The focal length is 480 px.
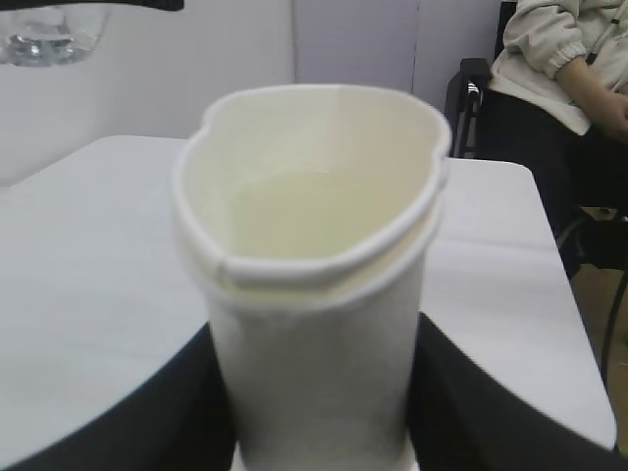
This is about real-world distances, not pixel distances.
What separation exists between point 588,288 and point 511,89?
2.169ft

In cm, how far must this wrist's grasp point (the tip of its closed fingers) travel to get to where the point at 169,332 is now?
24.4

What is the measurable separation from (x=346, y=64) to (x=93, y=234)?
1.221m

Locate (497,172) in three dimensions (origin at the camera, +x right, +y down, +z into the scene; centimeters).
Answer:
(20.7, -5.4, 54.8)

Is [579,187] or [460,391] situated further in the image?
[579,187]

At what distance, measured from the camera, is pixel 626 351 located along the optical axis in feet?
3.944

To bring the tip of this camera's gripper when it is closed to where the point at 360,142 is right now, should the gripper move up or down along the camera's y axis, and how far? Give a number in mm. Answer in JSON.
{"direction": "up", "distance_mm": 50}

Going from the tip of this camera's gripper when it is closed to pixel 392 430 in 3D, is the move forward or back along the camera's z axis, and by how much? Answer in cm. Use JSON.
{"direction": "back", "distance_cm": 2.1}

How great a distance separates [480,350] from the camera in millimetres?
308

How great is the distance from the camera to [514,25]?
1.170 m

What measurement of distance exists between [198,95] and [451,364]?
93.3 centimetres

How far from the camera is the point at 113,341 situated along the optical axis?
12.90 inches

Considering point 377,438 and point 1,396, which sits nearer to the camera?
point 377,438

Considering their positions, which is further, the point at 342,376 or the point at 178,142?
the point at 178,142

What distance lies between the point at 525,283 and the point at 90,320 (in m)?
0.321

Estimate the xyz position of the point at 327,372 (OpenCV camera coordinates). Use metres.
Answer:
(0.002, 0.025, 0.080)

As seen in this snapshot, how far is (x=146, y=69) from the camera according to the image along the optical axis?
2.560 feet

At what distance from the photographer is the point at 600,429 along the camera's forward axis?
25.7 centimetres

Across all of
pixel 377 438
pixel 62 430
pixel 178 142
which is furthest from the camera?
pixel 178 142

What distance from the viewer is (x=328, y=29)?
1476 mm

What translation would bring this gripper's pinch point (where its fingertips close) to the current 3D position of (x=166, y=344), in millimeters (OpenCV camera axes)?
(-102, 52, 205)

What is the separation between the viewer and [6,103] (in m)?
0.548

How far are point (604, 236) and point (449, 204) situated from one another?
37.79 inches

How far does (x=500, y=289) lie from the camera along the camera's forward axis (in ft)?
1.187

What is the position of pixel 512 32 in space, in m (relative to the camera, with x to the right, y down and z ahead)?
(0.479, -0.451, 1.177)

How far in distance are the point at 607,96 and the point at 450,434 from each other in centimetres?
115.6

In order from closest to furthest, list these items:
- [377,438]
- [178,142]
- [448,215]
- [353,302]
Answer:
[353,302]
[377,438]
[448,215]
[178,142]
